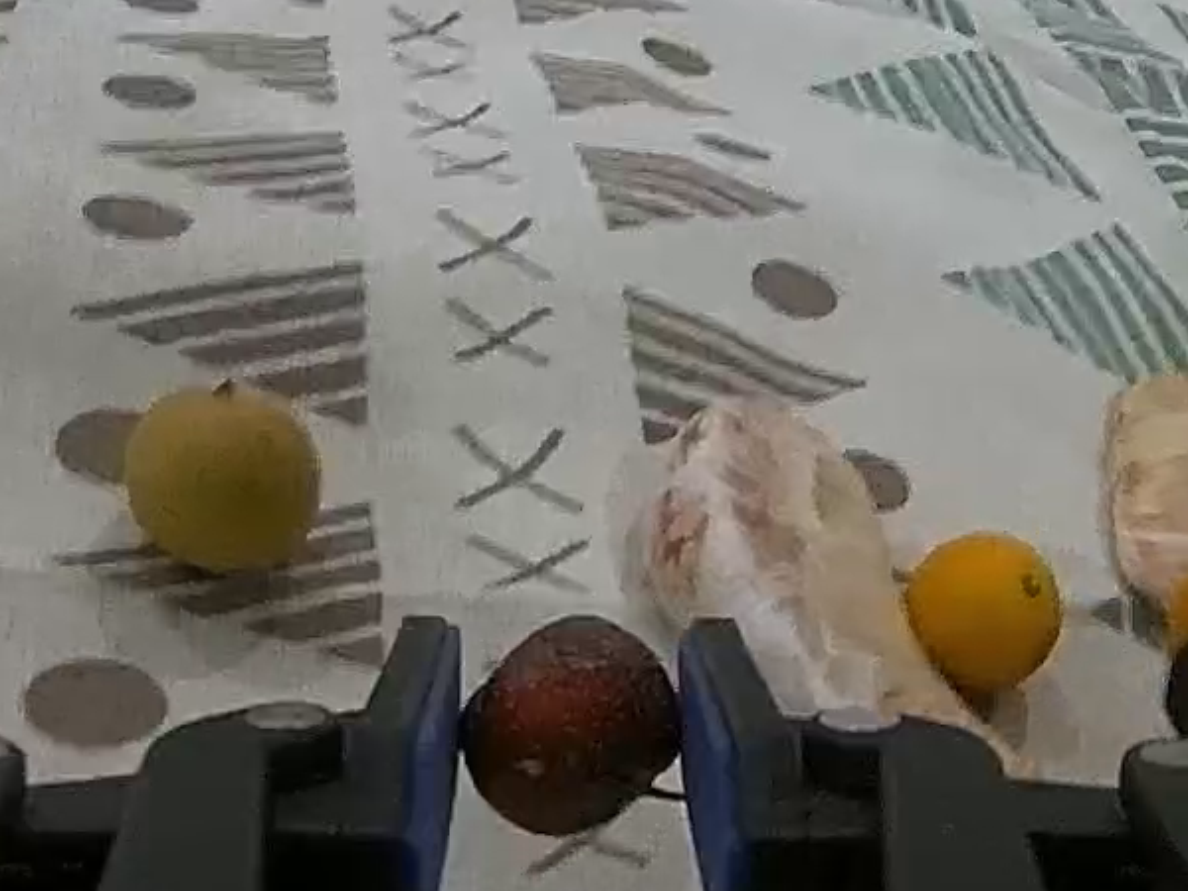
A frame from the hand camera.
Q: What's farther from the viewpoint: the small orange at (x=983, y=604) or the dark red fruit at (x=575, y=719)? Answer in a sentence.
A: In this photo, of the small orange at (x=983, y=604) and the dark red fruit at (x=575, y=719), the more distant one is the small orange.
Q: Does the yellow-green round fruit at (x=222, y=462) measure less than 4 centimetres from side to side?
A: Yes.
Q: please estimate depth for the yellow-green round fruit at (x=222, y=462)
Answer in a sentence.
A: The photo places the yellow-green round fruit at (x=222, y=462) at a depth of 19.3 centimetres.
